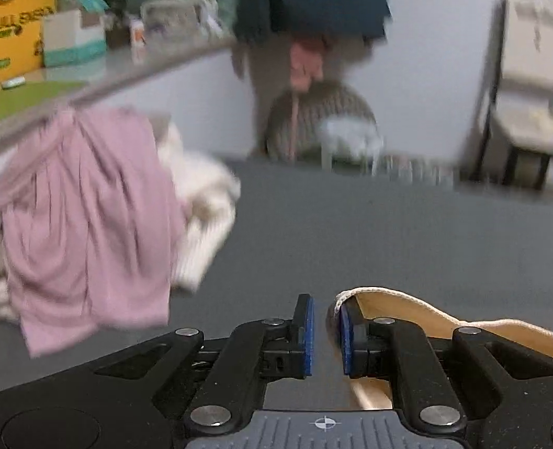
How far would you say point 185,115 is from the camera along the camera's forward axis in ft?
3.652

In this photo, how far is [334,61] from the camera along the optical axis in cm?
162.1

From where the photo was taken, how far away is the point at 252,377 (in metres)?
0.077

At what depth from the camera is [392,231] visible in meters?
0.530

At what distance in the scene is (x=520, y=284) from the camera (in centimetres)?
43.0

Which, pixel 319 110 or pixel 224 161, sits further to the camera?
pixel 319 110

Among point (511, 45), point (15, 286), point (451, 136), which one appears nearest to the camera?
point (15, 286)

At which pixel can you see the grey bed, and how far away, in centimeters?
(378,222), 54.8 centimeters

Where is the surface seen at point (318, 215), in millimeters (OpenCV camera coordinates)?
(61, -13, 564)

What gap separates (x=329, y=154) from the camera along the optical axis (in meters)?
1.461

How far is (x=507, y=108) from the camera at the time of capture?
57.47 inches

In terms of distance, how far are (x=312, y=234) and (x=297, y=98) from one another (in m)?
1.136

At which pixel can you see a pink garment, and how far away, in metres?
(85, 222), 0.389 metres

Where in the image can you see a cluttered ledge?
(86, 70)

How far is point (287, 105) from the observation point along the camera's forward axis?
1.643m

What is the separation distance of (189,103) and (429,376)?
3.793 feet

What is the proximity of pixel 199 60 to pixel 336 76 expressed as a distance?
2.501 feet

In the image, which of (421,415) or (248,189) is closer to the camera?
(421,415)

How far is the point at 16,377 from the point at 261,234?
35.2 centimetres

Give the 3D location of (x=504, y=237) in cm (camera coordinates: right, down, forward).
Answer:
(33.7, 2.1, 51.7)
